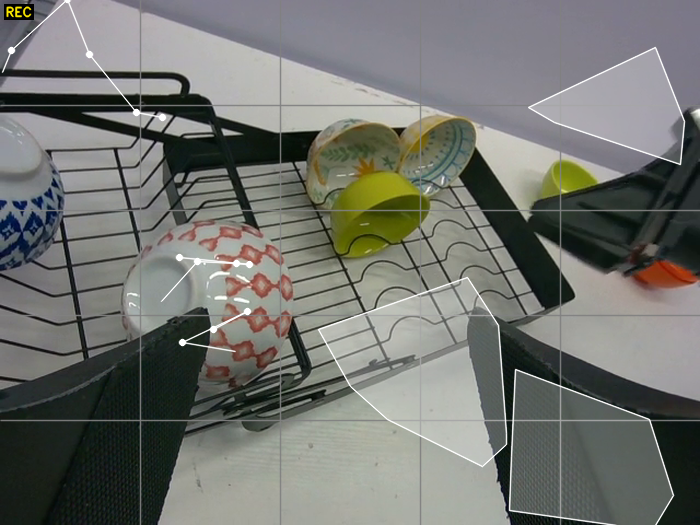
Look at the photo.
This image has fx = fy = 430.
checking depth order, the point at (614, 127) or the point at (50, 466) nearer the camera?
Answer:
The point at (50, 466)
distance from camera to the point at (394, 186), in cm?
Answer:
Roughly 42.0 cm
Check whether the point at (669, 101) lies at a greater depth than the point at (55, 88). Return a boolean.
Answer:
True
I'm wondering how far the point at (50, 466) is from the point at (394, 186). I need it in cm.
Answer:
Roughly 37.3 cm
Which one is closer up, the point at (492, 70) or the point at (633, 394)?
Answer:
The point at (633, 394)
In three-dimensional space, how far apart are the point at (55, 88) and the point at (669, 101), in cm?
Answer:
Roughly 93.9 cm
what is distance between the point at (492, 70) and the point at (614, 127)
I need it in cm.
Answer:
Roughly 29.0 cm
